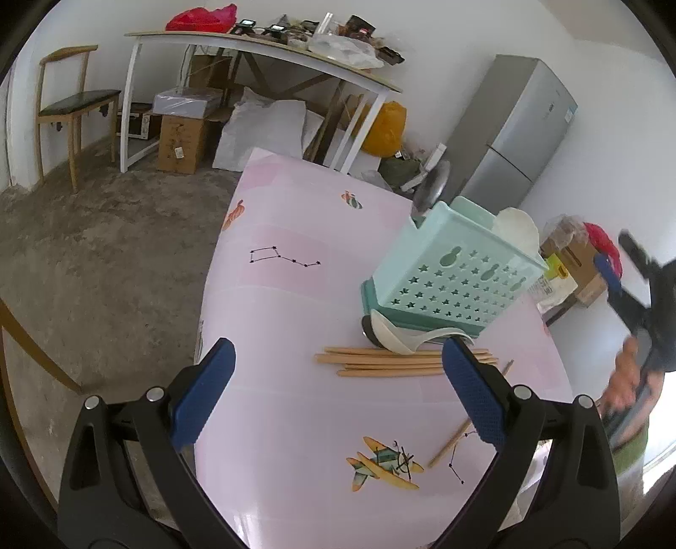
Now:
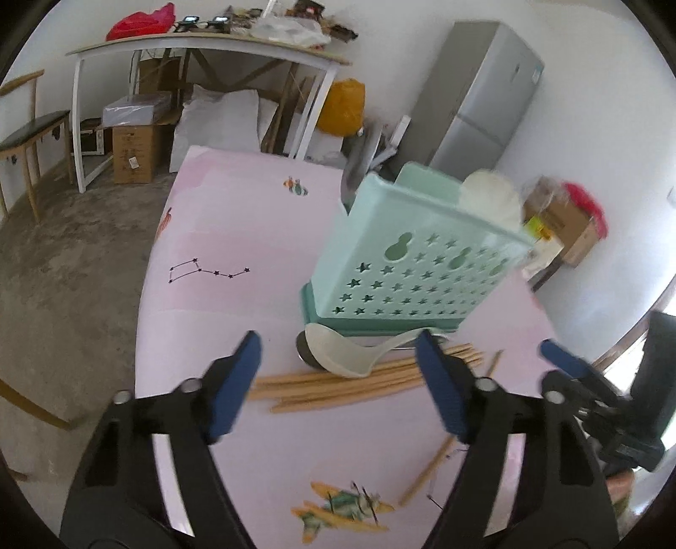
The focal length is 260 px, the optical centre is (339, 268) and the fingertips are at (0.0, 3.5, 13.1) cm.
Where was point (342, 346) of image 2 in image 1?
[394, 332]
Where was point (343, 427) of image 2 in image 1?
[391, 393]
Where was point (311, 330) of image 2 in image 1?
[374, 314]
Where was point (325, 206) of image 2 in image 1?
[376, 221]
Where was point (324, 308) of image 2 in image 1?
[385, 298]
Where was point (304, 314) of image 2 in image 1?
[364, 304]
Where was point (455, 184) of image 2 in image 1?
[490, 216]
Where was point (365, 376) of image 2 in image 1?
[409, 356]
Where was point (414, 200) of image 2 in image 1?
[467, 224]
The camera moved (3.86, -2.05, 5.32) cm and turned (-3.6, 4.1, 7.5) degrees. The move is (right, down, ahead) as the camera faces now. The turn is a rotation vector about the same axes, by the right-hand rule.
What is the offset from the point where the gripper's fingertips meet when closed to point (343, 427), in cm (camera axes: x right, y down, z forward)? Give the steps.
Same point in image 1: (391, 393)
Lens distortion: too large to triangulate
Depth ~ 14.7 cm
Right of the camera ~ 0.2 cm
Down from the camera ~ 10.4 cm
From the fingertips = (right, down, depth) - fingertips = (0.2, 10.4, 14.7) - (0.0, 3.5, 13.1) = (0.2, 6.9, 1.6) cm
Between the fingers? no
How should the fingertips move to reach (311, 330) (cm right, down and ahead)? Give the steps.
Same point in image 1: (374, 314)
Lens distortion: small
Without the rotation = (374, 314) rotated by (3.6, -4.1, -7.5) degrees = (360, 293)
Disparity in x = 360 - 311 = 49 px
Pixels from centre = 360 - 339 = 21 px
Depth = (focal length * move right - pixels from centre * move ahead) / disparity = (260 * 3.86 - 21 * 5.32) / 49 = (1003.6 - 111.72) / 49 = 891.88 / 49 = 18.2 cm
Right of the camera = (x - centre x) * depth / focal length = (311 - 339) * 18.2 / 260 = -2.0 cm
Down from the camera = (y - centre y) * depth / focal length = (330 - 268) * 18.2 / 260 = 4.3 cm
From the fingertips = (right, down, depth) - fingertips = (-2.0, 4.3, 18.2) - (0.0, 3.5, 13.1) = (-2.0, 0.8, 5.1) cm
Between the fingers? no
